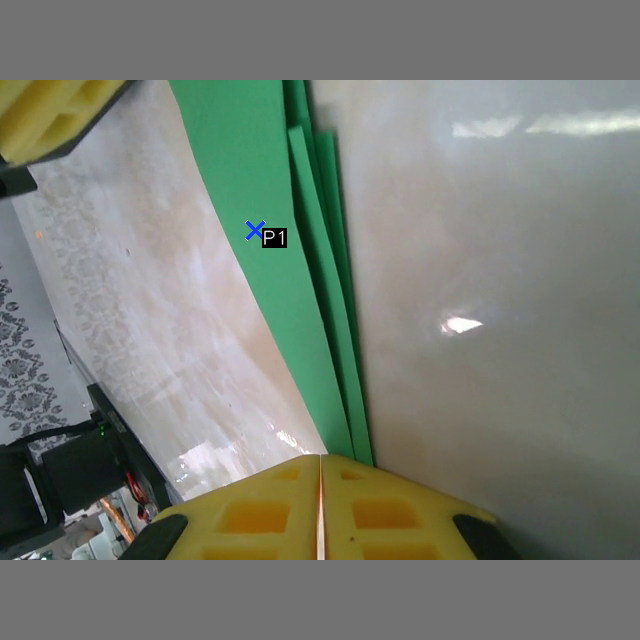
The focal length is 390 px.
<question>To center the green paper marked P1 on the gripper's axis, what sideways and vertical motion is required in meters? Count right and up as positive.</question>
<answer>-0.014, 0.055</answer>
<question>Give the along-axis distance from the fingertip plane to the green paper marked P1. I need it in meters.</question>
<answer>0.012</answer>
